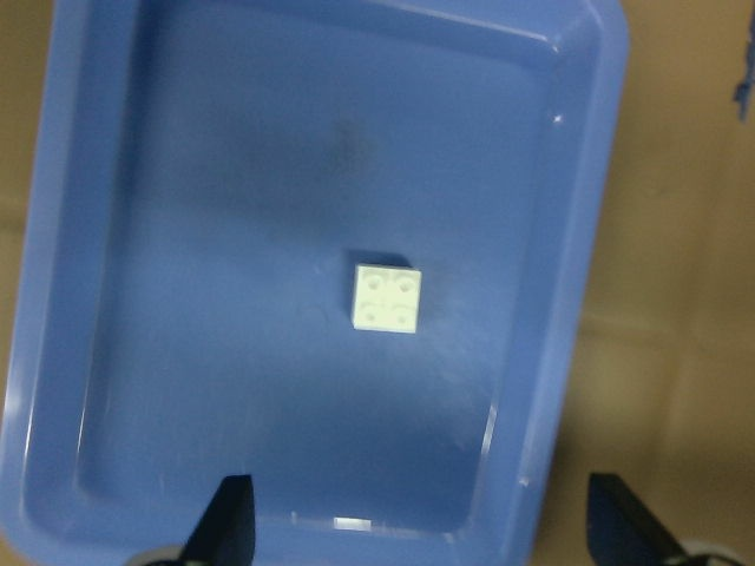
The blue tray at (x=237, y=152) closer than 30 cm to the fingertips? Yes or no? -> yes
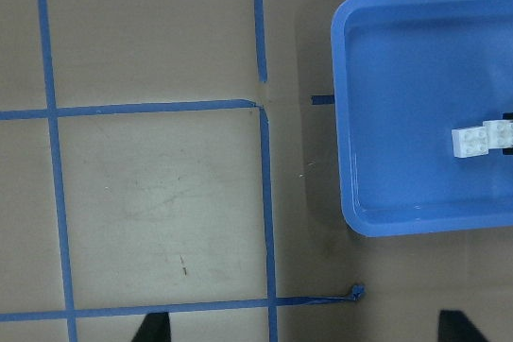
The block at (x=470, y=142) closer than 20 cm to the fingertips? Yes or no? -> no
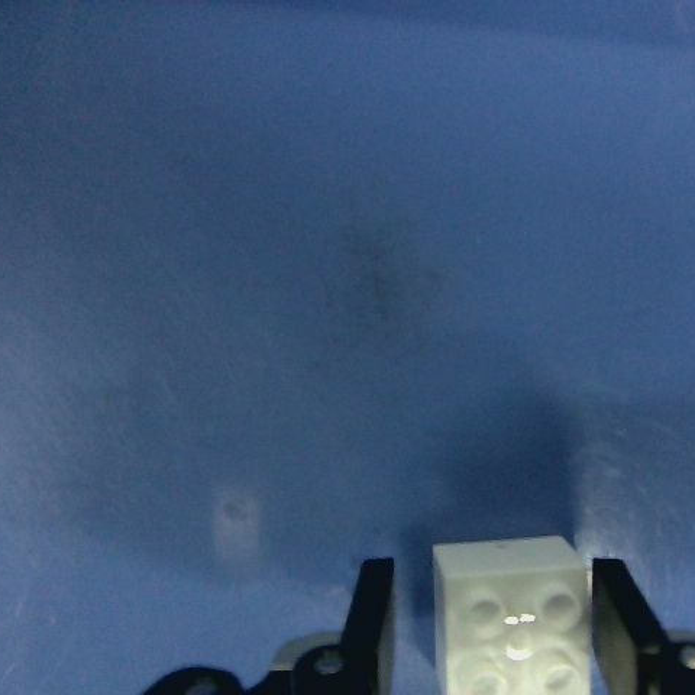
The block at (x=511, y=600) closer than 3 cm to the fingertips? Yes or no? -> yes
